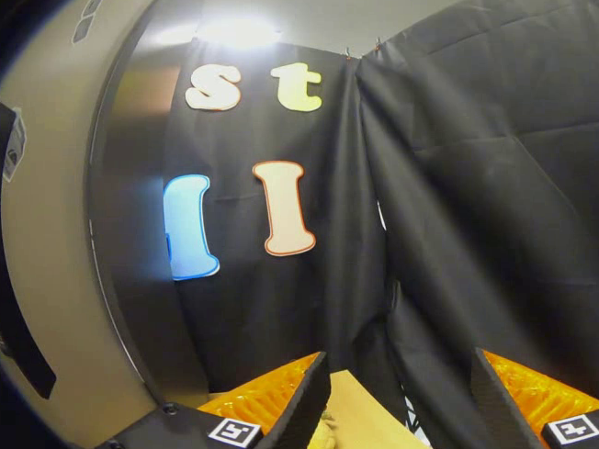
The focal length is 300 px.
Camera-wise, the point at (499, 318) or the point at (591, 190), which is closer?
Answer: point at (591, 190)
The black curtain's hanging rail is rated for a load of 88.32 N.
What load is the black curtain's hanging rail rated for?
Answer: The curtain's hanging rail is rated for 88.32 N.
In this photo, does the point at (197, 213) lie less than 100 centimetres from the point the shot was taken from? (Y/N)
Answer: Y
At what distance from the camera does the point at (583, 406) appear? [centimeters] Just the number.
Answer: 4.5
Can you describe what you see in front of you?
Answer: Black curtains hang across most of the view, with four large colourful letter shapes on the left part, two above and two below. A pale, curved-looking wall is on the left and a bright light shines near the top. Two orange gripper fingers with black-and-white markers reach in from the bottom edge.
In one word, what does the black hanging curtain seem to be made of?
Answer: Fabric
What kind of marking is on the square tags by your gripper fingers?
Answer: Black-and-white blocky marker patterns
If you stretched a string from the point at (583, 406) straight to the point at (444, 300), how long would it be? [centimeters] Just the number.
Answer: 65.8
